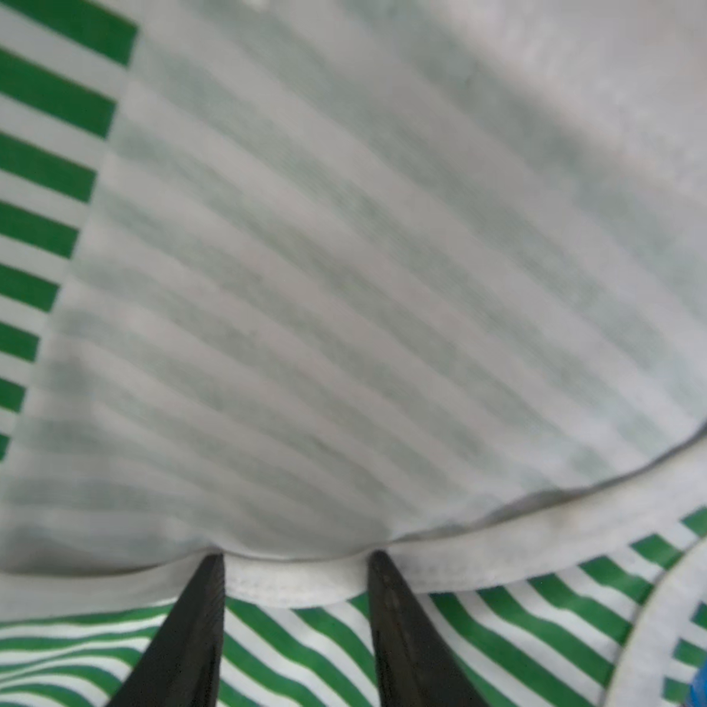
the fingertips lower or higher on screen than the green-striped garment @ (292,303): lower
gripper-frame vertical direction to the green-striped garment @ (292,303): up
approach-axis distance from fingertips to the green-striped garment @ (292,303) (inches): 0.5
